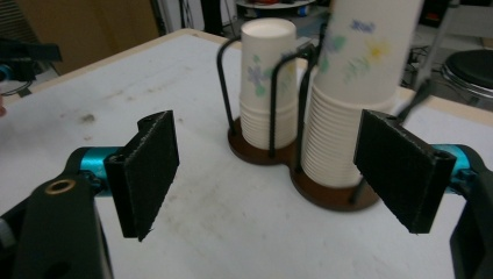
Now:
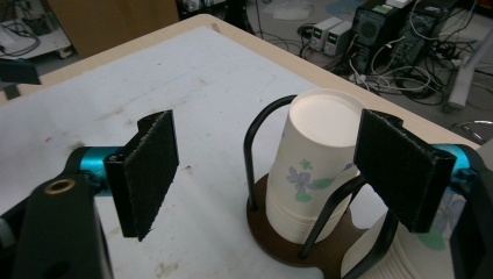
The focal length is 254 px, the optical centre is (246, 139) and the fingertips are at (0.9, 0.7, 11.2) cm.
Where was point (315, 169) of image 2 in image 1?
[263, 59]
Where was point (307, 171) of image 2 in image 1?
[258, 64]
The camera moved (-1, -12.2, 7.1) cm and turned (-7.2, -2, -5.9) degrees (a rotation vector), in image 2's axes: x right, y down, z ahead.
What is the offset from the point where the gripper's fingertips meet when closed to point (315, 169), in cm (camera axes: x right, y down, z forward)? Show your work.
Match in image 1: (263, 59)
Lens distortion: small
Corrected for the turn = (263, 59) rotated by (7.2, 2, 5.9) degrees = (283, 25)
Parallax in y = 25 - 169 = -144 px
Pixels from centre = 25 - 139 = -114 px
Depth = (focal length * move down - pixels from centre * move ahead) / parallax = (254 * (-12.2) - (-114) * 7.1) / (-144) = (-3098.8 - (-809.4)) / (-144) = -2289.4 / (-144) = 15.9 cm
Right of the camera = (x - centre x) * depth / focal length = (315 - 246) * 15.9 / 254 = 4.3 cm
Down from the camera = (y - centre y) * depth / focal length = (169 - 139) * 15.9 / 254 = 1.9 cm
From the fingertips = (right, down, depth) - fingertips = (4.3, 1.9, 15.9) - (0.9, 0.7, 11.2) = (3.4, 1.2, 4.7) cm
Between the fingers? no
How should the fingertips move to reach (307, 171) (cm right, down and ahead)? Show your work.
Match in image 1: (258, 64)
Lens distortion: small
Corrected for the turn = (258, 64) rotated by (7.2, 2, 5.9) degrees = (277, 30)
Parallax in y = 30 - 171 = -141 px
Pixels from centre = 30 - 139 = -109 px
Depth = (focal length * move down - pixels from centre * move ahead) / parallax = (254 * (-12.2) - (-109) * 7.1) / (-141) = (-3098.8 - (-773.9)) / (-141) = -2324.9 / (-141) = 16.5 cm
Right of the camera = (x - centre x) * depth / focal length = (307 - 246) * 16.5 / 254 = 4.0 cm
Down from the camera = (y - centre y) * depth / focal length = (171 - 139) * 16.5 / 254 = 2.1 cm
From the fingertips = (right, down, depth) - fingertips = (4.0, 2.1, 16.5) - (0.9, 0.7, 11.2) = (3.1, 1.4, 5.3) cm
Between the fingers? no
